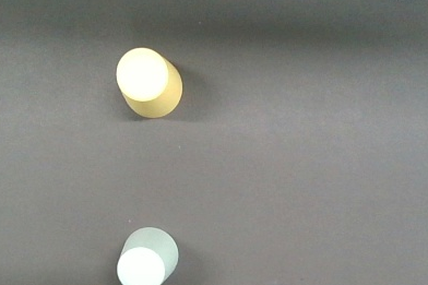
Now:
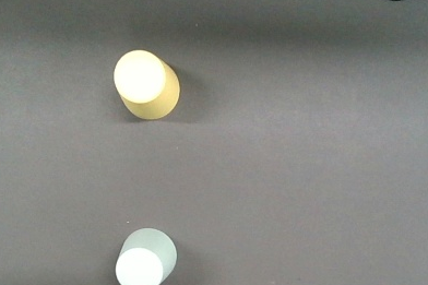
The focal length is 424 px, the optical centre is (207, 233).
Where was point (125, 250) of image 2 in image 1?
[126, 249]
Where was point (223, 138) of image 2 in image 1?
[225, 136]
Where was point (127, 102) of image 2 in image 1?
[129, 100]
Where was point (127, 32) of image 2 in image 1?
[129, 29]
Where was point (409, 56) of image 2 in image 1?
[414, 55]
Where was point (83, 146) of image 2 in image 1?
[85, 145]
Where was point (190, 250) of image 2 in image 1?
[192, 250]
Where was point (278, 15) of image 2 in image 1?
[282, 13]
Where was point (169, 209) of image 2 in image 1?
[171, 208]
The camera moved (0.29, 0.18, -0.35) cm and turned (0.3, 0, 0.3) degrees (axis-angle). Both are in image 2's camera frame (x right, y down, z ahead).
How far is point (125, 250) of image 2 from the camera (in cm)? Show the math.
Same point in image 1: (126, 249)
Lens distortion: small
Without the rotation = (126, 249) rotated by (-0.3, 0, -0.3) degrees = (126, 252)
Disparity in y = 252 − 250 = 2 px, too small to triangulate
Depth by eye ≈ 51.1 cm
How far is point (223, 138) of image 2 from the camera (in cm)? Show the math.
Same point in image 1: (225, 136)
Lens distortion: small
Without the rotation = (225, 136) rotated by (-0.3, 0, -0.3) degrees = (224, 138)
Disparity in x = 224 − 223 = 1 px, too small to triangulate
Depth by eye ≈ 55.7 cm
